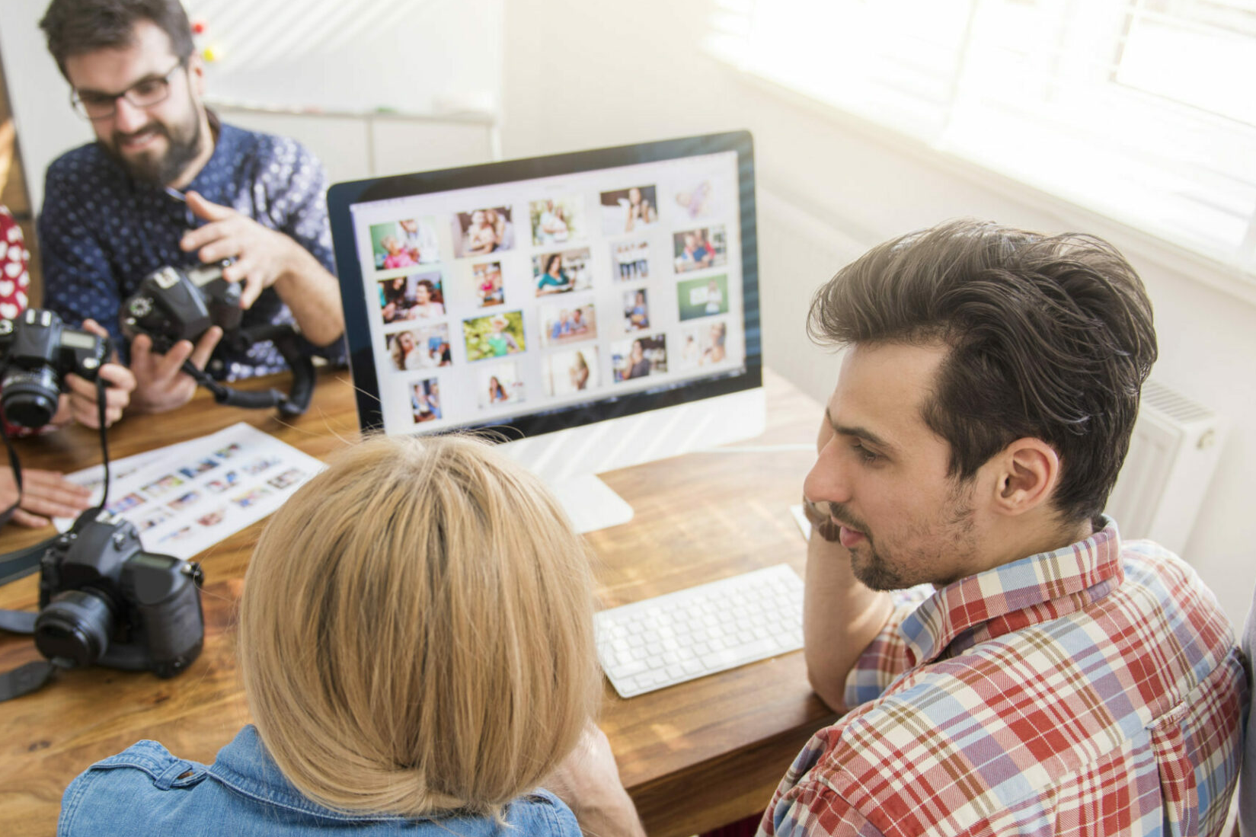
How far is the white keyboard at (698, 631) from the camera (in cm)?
125.8
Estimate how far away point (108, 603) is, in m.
1.15
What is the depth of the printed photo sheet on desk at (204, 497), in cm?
148.6
